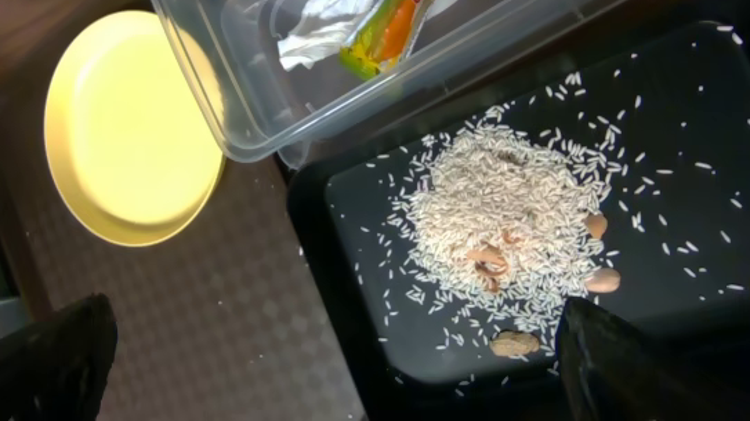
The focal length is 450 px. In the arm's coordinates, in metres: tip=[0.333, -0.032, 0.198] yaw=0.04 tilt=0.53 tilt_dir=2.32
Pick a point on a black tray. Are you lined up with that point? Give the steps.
Black tray: at (691, 60)
Where the gripper would land: (446, 215)
Error right in the picture: about 0.126 m
Error up in the picture: about 0.089 m
Picture right, in the arm's axes = (cos(yaw), sin(yaw)) = (cos(0.04), sin(0.04)) = (0.999, 0.040)
Picture up, in the arm's axes = (-sin(yaw), cos(yaw)) = (-0.040, 0.999)
Move = error right * picture right + error up * picture up = 0.126 * (0.999, 0.040) + 0.089 * (-0.040, 0.999) = (0.122, 0.094) m
New position = tip + move = (0.333, -0.032) + (0.122, 0.094) = (0.455, 0.062) m
Length of the move = sqrt(0.122^2 + 0.094^2) = 0.154 m
Lined up (within 0.02 m)? 0.154 >= 0.02, so no
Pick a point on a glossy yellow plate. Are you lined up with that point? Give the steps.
Glossy yellow plate: at (133, 152)
Where the gripper would land: (446, 215)
Error right in the picture: about -0.255 m
Error up in the picture: about 0.040 m
Picture right, in the arm's axes = (cos(yaw), sin(yaw)) = (cos(0.04), sin(0.04)) = (0.999, 0.040)
Picture up, in the arm's axes = (-sin(yaw), cos(yaw)) = (-0.040, 0.999)
Move = error right * picture right + error up * picture up = -0.255 * (0.999, 0.040) + 0.040 * (-0.040, 0.999) = (-0.256, 0.030) m
New position = tip + move = (0.333, -0.032) + (-0.256, 0.030) = (0.077, -0.002) m
Length of the move = sqrt((-0.256)^2 + 0.030^2) = 0.258 m
Lined up (within 0.02 m)? 0.258 >= 0.02, so no
